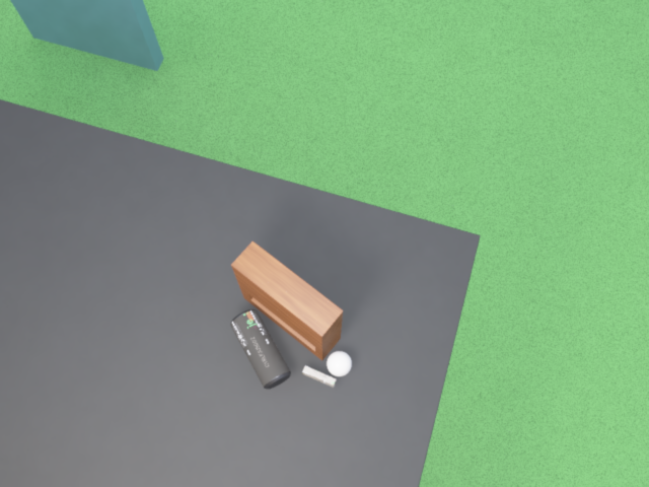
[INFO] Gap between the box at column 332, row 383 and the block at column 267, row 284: 0.9 inches
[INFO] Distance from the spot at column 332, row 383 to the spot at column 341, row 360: 1.7 inches
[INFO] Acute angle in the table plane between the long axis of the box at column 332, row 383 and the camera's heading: 66°
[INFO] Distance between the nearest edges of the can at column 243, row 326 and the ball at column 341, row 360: 2.5 inches
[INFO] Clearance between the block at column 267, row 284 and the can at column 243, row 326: 0.3 inches
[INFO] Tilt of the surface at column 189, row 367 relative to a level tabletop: 0°
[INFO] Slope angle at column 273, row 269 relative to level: 0°
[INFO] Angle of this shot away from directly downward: 22°
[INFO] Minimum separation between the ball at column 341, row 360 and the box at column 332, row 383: 0.2 inches
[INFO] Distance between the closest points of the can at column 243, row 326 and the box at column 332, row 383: 0.8 inches
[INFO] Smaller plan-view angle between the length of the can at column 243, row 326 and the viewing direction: 30°
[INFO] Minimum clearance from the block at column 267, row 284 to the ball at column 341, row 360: 0.3 inches
